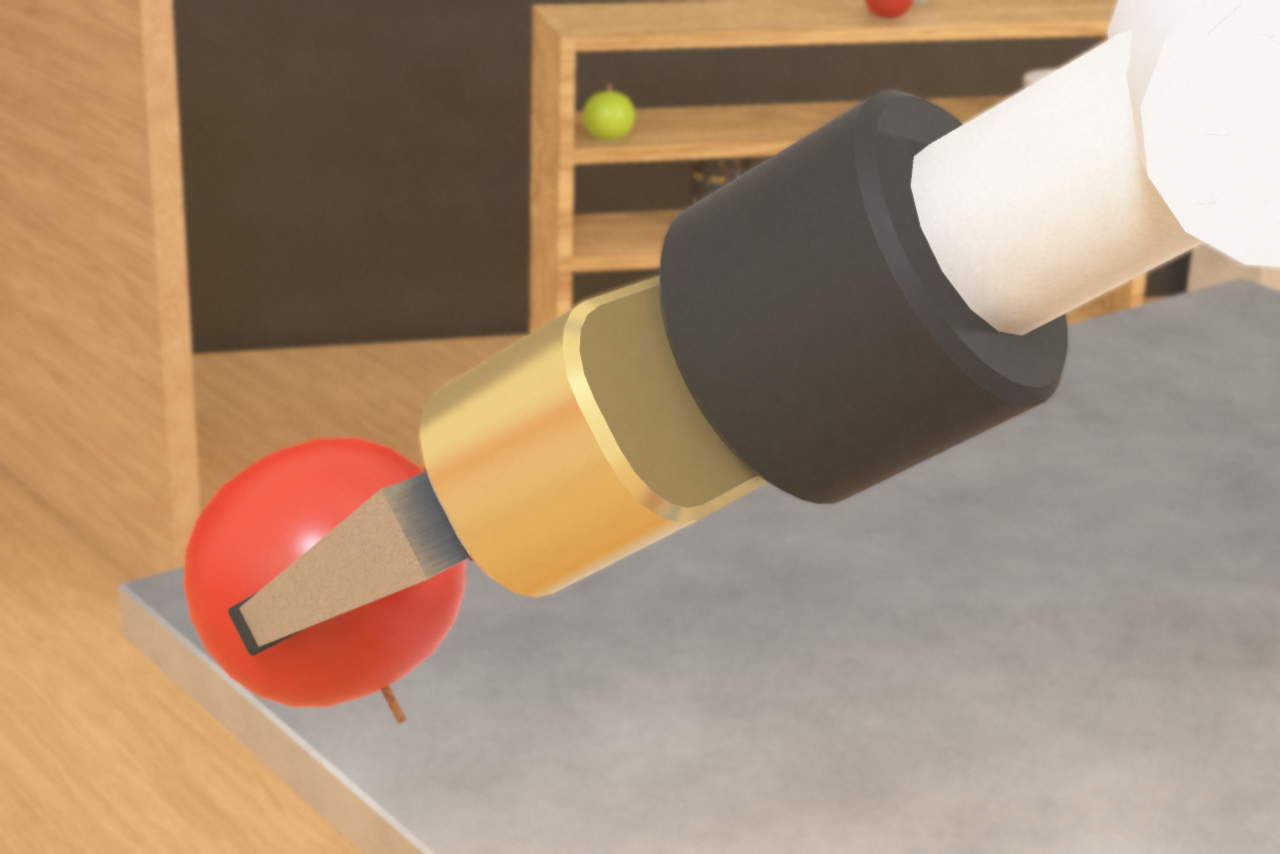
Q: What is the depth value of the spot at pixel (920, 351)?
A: 0.437m.
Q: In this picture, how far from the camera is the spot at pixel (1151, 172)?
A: 0.401m.
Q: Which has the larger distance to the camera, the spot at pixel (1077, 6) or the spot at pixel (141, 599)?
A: The spot at pixel (1077, 6).
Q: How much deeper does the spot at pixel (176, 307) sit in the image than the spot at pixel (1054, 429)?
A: 1.299m.
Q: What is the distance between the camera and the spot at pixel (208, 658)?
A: 1.006m.
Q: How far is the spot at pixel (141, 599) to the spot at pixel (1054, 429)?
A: 0.533m.
